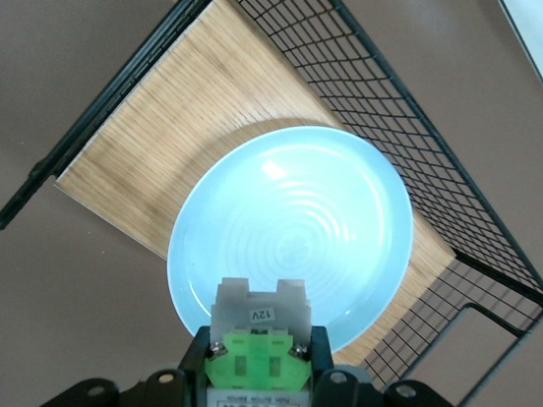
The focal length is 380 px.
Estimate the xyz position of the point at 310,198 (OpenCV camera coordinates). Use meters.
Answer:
(0.028, -0.004, 0.273)

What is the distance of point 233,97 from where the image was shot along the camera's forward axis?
244mm

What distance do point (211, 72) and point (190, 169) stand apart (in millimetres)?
61

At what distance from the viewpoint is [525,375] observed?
69.6 centimetres

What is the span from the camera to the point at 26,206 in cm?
37.2

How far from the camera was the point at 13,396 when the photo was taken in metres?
0.418

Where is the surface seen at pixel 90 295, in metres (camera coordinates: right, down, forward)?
(-0.195, 0.099, 0.412)

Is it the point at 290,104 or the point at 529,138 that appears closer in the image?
the point at 290,104

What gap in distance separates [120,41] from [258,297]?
313 mm

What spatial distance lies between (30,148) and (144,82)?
0.201 m

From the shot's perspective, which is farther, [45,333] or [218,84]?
[45,333]

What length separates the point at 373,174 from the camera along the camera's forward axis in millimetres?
275

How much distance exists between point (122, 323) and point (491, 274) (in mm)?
382

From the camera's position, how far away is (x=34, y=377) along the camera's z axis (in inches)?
16.49

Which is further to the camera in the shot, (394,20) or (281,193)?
(394,20)

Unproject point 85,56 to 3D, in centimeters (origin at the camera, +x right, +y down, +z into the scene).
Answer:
(-16.8, -13.2, 35.2)

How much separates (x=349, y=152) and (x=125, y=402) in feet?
0.666

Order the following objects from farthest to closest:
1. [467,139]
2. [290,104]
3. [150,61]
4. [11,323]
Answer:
[467,139] > [11,323] > [290,104] > [150,61]

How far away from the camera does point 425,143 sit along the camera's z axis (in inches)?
7.93

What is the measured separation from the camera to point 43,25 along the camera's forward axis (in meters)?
0.337

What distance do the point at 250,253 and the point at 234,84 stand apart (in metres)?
0.115

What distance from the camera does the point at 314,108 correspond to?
26.0 cm

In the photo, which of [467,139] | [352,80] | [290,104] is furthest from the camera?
[467,139]
